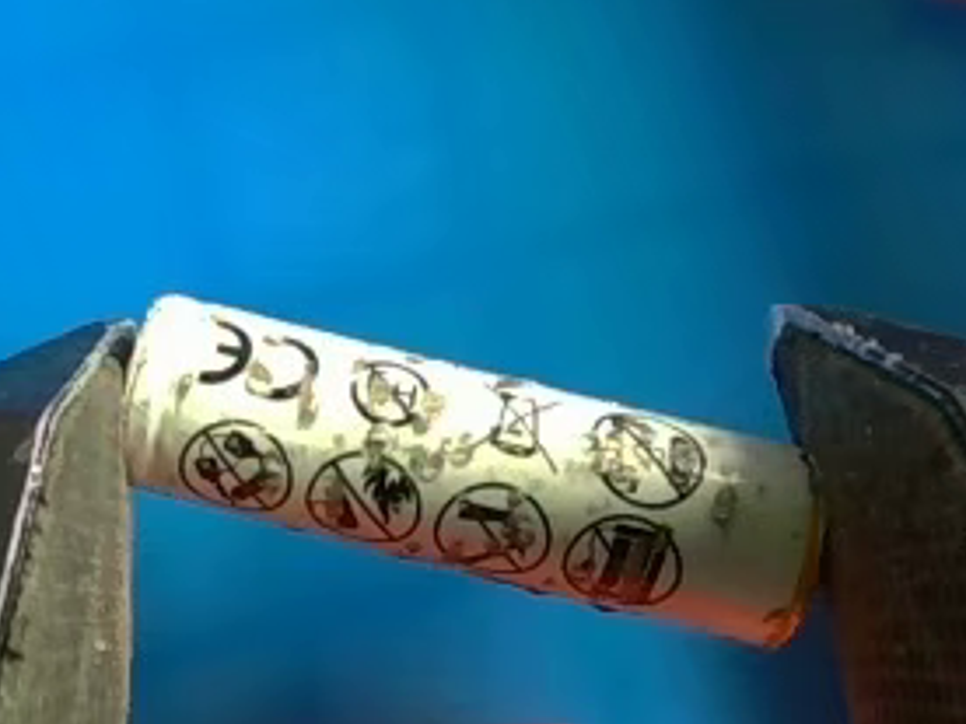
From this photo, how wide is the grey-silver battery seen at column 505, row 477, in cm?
1.4 cm
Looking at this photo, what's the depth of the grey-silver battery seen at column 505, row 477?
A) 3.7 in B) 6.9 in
A)
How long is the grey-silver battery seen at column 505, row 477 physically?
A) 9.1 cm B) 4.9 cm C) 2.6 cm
B)
